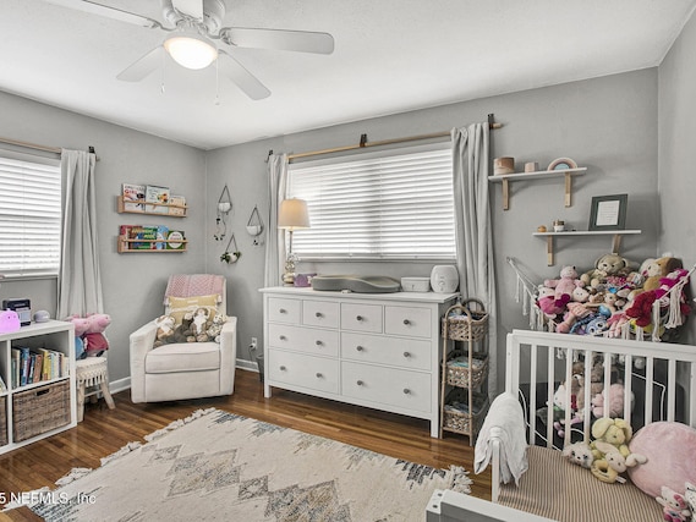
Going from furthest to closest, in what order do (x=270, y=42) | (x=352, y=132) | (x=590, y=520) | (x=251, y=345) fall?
(x=251, y=345)
(x=352, y=132)
(x=270, y=42)
(x=590, y=520)

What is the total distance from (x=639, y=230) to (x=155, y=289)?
405cm

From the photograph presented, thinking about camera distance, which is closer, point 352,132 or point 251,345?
point 352,132

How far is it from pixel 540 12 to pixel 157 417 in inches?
141

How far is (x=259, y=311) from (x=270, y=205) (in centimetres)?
111

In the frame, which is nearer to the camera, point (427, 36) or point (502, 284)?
point (427, 36)

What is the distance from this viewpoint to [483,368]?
2700 mm

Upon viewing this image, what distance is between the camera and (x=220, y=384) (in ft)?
10.4

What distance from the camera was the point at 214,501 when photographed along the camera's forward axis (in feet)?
6.41

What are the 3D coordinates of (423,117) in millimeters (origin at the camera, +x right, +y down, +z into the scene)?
(613, -1157, 3087)

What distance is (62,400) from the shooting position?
8.98 feet

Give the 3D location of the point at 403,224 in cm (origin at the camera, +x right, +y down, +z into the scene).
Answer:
(46, -31, 321)

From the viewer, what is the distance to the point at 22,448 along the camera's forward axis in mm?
2504

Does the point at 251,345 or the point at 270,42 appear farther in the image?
the point at 251,345

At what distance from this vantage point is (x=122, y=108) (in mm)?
3120

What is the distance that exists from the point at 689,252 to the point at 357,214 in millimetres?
2258

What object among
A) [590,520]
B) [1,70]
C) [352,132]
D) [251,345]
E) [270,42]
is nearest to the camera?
[590,520]

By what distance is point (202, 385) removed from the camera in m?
3.12

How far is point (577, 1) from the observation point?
5.79ft

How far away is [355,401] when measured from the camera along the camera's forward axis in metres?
2.90

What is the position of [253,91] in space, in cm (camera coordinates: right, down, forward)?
(-49, -89, 201)

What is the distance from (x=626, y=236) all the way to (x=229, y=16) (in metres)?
2.63

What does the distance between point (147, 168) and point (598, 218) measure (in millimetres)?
3856
